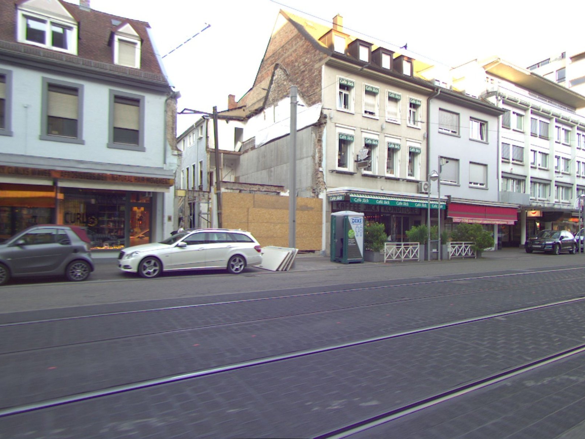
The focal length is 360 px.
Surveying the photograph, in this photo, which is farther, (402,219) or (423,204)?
(402,219)

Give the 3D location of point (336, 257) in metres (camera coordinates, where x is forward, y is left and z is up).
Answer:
(16.77, -2.03, -1.71)

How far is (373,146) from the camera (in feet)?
72.9

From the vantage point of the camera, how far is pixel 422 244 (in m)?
19.5

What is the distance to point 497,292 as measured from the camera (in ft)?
26.3

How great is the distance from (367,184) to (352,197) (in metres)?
3.23

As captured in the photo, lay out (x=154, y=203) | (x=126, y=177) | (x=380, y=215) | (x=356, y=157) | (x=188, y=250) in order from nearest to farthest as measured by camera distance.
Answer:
(x=188, y=250), (x=126, y=177), (x=154, y=203), (x=356, y=157), (x=380, y=215)

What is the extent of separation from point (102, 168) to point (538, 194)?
37.8 m

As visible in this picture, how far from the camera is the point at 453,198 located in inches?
938

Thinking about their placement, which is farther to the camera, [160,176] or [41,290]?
[160,176]

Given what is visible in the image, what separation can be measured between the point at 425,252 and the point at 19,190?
18.3m

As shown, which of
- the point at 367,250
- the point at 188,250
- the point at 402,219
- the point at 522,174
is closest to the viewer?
the point at 188,250

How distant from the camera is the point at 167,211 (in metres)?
15.4

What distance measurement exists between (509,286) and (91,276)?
1135 cm

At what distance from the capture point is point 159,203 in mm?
15195

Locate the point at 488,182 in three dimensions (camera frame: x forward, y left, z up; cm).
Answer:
(2890, -1531, 275)

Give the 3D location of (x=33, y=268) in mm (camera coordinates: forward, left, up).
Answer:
(9242, 6873, -1243)

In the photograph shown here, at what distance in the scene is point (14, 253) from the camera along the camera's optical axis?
354 inches

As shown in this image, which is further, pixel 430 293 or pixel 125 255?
pixel 125 255

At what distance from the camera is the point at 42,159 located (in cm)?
1150

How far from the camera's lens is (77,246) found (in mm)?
9847

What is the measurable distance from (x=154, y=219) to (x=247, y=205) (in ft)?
14.5

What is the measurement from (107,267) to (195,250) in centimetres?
338
